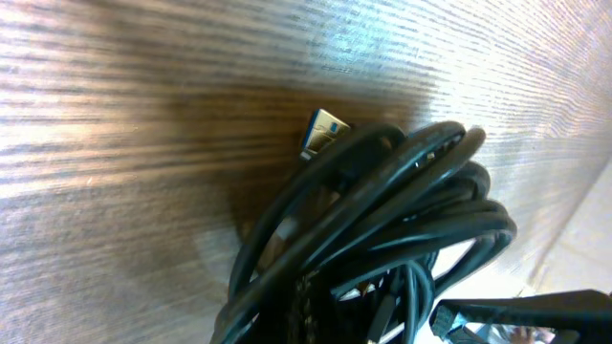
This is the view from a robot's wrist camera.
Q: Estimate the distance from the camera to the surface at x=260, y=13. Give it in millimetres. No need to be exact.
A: 75 mm.
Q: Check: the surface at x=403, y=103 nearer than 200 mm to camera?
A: Yes.
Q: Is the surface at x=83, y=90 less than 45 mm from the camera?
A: No.
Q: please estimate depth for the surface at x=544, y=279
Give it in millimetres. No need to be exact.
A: 719 mm.
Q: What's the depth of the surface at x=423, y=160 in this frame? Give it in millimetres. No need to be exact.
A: 91 mm.
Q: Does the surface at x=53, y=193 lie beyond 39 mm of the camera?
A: Yes.
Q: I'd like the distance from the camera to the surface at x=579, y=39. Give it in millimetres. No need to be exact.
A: 212 mm.
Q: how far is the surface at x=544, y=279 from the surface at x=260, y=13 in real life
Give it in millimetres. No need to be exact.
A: 906 mm.
